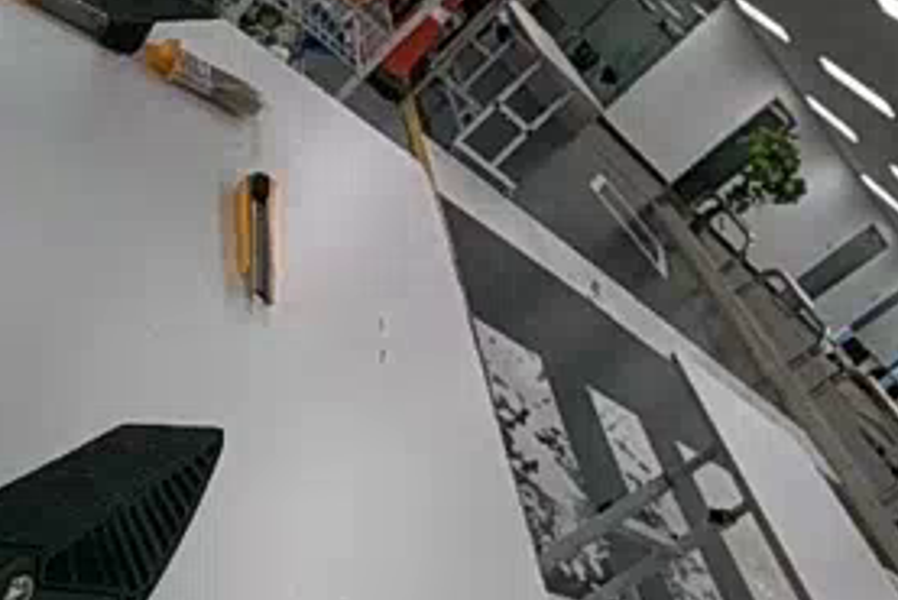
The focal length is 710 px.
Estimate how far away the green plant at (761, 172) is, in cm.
687.0
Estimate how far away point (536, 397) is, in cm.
252.9
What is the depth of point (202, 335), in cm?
44.5
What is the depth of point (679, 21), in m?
6.104
